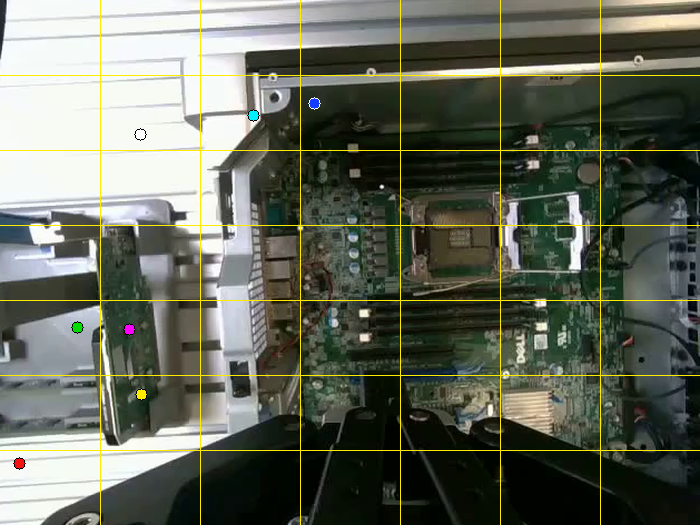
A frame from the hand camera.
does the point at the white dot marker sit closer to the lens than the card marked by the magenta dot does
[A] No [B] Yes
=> [A] No
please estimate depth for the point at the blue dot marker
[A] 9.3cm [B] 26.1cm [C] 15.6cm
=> [B] 26.1cm
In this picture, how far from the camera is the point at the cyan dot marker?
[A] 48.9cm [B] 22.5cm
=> [B] 22.5cm
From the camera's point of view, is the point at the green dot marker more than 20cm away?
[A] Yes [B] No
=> [A] Yes
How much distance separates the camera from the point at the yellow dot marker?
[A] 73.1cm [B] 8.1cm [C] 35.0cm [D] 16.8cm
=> [C] 35.0cm
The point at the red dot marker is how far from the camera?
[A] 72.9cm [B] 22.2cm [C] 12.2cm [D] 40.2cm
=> [D] 40.2cm
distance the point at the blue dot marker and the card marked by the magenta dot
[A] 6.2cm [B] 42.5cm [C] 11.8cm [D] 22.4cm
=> [D] 22.4cm
